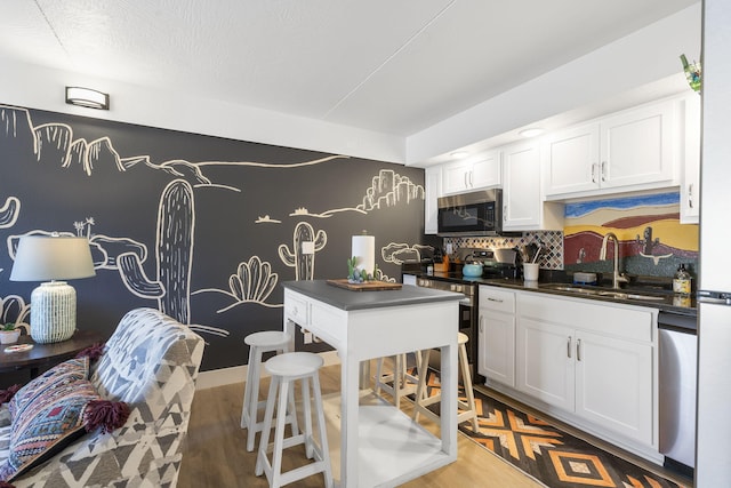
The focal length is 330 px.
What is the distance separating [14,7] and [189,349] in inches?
86.3

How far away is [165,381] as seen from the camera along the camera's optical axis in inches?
48.3

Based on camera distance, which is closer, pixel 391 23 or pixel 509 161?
pixel 391 23

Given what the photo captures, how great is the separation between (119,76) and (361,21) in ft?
6.48

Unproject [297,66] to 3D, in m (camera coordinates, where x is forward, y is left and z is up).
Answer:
(2.44, 0.50, 1.29)

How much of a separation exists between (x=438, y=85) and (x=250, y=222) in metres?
2.04

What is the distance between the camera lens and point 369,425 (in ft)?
7.39

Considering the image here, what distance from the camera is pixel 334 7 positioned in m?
1.81

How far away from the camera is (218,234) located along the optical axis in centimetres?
304

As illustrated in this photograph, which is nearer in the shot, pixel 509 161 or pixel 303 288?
pixel 303 288

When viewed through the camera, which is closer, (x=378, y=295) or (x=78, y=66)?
(x=378, y=295)

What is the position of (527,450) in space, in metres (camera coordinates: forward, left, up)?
(2.03, -0.98, -1.26)

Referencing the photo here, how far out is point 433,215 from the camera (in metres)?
4.02

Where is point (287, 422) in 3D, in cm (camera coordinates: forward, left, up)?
(217, 51, -115)

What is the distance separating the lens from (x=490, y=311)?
111 inches

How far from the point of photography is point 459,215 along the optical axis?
354 cm

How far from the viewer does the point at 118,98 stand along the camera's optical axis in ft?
8.77

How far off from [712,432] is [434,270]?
297cm

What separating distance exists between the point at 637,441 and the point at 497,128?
235 centimetres

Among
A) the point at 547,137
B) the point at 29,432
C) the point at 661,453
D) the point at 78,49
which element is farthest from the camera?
the point at 547,137

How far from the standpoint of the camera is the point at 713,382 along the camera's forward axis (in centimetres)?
104

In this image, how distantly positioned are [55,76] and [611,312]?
417 cm

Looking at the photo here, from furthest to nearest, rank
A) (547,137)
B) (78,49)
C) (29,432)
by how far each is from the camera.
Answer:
1. (547,137)
2. (78,49)
3. (29,432)
